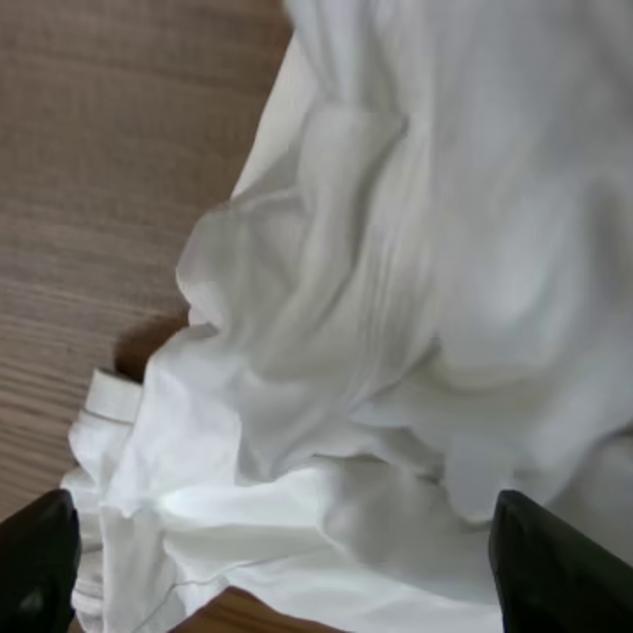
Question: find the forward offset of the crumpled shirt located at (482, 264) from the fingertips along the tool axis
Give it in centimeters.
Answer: approx. 5.9 centimeters

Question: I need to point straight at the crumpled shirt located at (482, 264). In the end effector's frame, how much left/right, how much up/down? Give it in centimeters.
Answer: 4.8 centimeters right and 2.3 centimeters up

